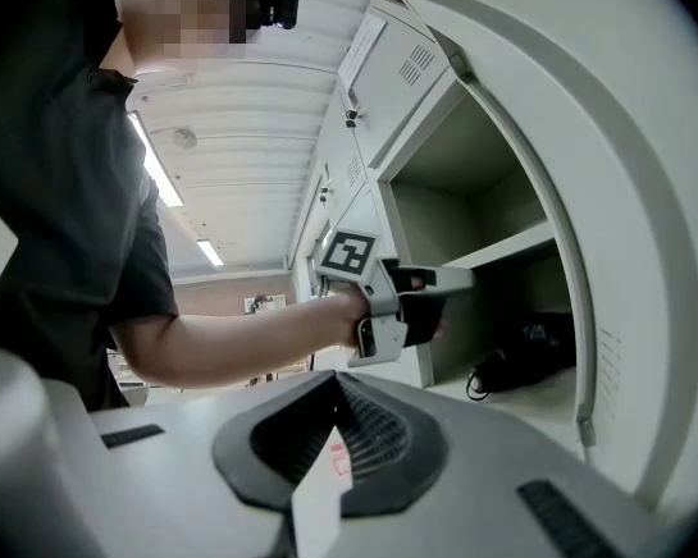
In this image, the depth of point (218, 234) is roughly 3.11 metres.
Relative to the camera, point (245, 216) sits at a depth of 2.86 metres.
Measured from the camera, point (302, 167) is 2.18 metres away.
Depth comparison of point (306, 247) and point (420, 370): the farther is point (306, 247).
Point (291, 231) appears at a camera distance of 3.64 metres.
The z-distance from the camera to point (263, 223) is 3.15 metres.
